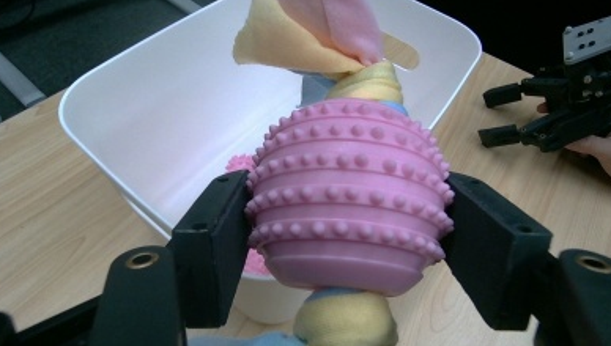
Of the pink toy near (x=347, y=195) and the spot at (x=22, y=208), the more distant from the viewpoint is the spot at (x=22, y=208).
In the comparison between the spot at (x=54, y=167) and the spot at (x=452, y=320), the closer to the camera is the spot at (x=452, y=320).
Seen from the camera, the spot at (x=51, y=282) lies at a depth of 27.5 centimeters.
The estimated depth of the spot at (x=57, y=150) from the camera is 34.4 centimeters.
